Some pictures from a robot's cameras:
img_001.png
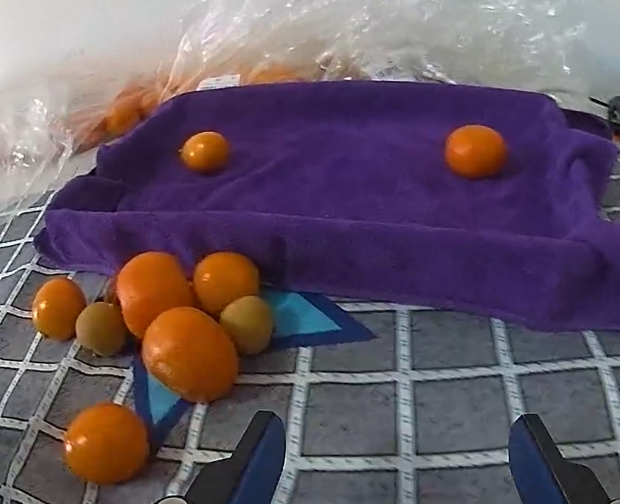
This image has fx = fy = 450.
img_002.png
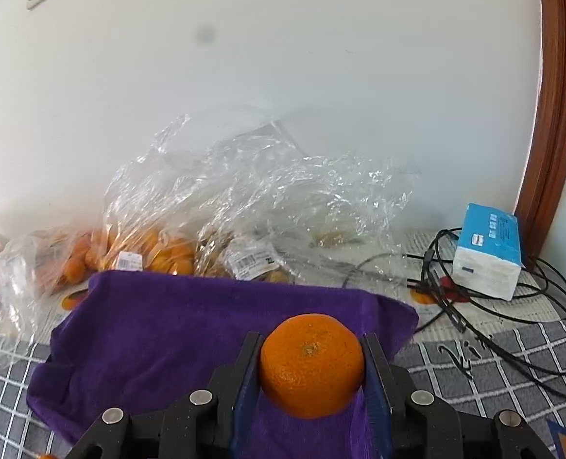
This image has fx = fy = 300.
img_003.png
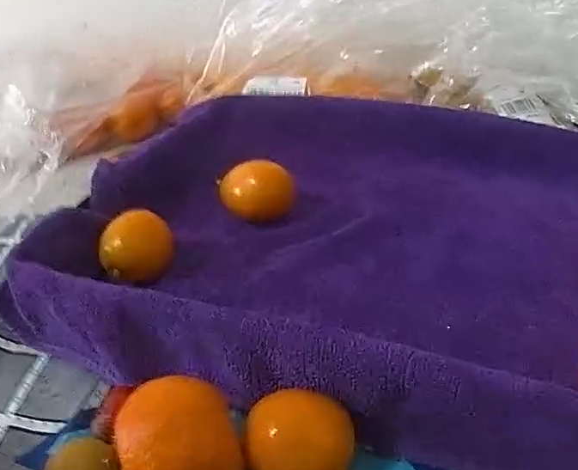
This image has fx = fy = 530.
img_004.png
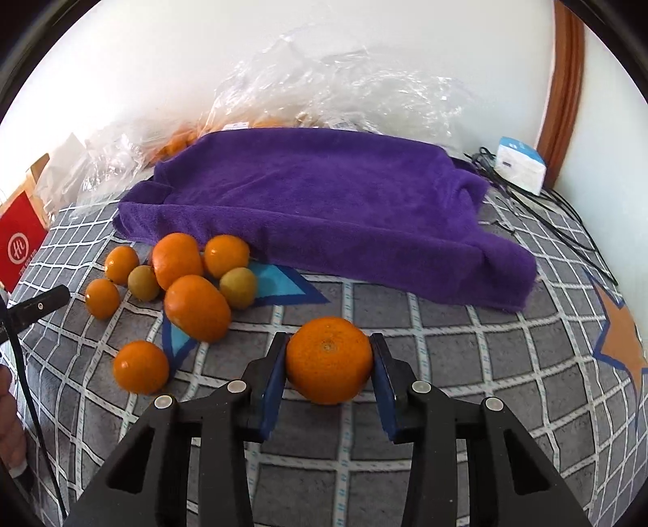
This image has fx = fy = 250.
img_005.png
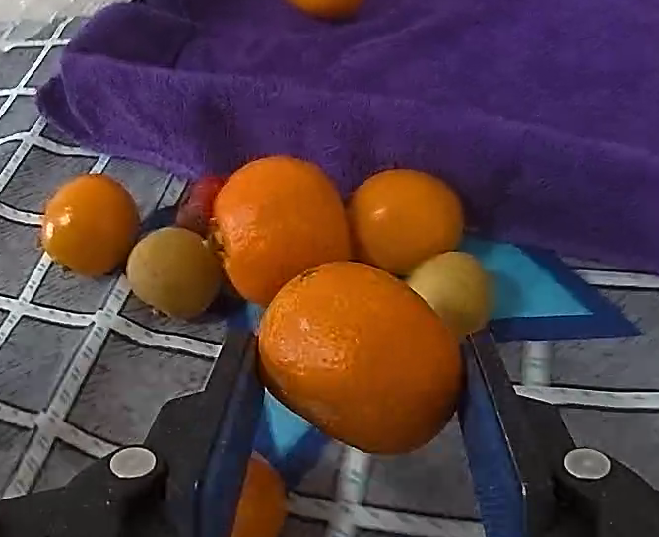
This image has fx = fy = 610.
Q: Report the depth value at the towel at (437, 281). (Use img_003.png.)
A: Depth: 21.4 cm.
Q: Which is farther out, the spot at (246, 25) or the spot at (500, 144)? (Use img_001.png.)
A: The spot at (246, 25) is deeper.
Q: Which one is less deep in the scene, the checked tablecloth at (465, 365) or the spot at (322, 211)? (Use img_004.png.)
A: Closer: the checked tablecloth at (465, 365)
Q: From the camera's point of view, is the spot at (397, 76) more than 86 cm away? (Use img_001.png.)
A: No.
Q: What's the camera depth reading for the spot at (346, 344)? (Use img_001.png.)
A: Somewhere near 19.2 cm.
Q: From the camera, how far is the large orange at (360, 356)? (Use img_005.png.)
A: The camera is 10.0 cm from the large orange at (360, 356).
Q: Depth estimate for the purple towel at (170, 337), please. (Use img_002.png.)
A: Close to 28.9 cm.
